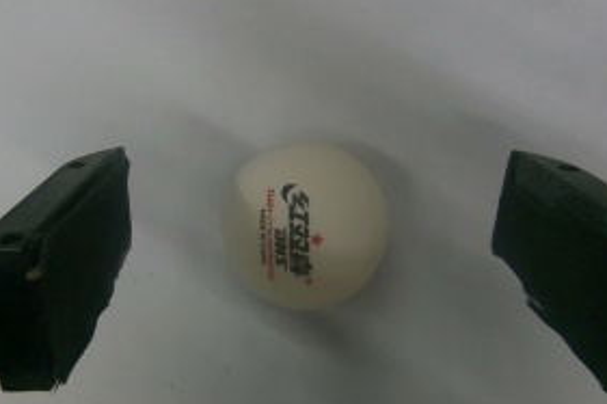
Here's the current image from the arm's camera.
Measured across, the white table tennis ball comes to 4 cm.
